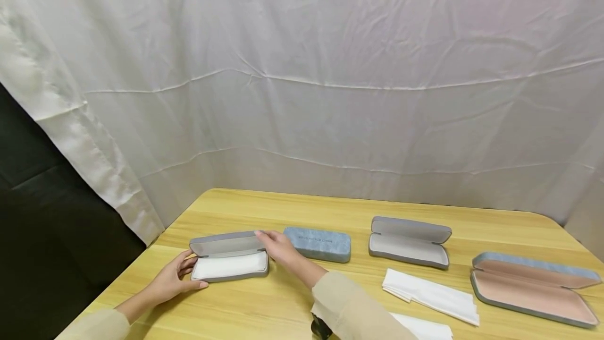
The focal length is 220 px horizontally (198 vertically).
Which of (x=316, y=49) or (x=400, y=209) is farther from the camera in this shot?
(x=400, y=209)

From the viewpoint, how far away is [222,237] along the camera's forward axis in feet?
1.609

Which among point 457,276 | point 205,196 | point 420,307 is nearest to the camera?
point 420,307

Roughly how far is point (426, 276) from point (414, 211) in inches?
8.71

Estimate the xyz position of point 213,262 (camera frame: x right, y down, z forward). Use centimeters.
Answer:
(-19.4, 22.6, 49.6)

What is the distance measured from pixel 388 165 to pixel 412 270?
29.2 cm

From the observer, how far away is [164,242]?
1.894 feet

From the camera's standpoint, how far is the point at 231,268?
1.585ft

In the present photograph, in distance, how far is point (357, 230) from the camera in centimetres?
58.5

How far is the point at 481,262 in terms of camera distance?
429 mm

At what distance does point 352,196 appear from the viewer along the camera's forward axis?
711 mm

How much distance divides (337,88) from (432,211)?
18.05 inches

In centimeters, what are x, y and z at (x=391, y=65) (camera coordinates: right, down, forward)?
(19.7, -25.1, 49.3)

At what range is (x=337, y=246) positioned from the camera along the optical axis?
0.501 meters

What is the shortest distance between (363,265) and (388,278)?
2.19 inches

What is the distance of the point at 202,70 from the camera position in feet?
1.871

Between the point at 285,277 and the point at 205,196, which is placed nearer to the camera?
the point at 285,277

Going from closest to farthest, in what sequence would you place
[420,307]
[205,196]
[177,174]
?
[420,307]
[177,174]
[205,196]

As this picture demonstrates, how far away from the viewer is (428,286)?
43.7 cm

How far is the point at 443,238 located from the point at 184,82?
29.33 inches

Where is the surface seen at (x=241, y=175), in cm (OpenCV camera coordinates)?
(-19.8, 2.1, 74.8)

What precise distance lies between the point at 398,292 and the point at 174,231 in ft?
1.849
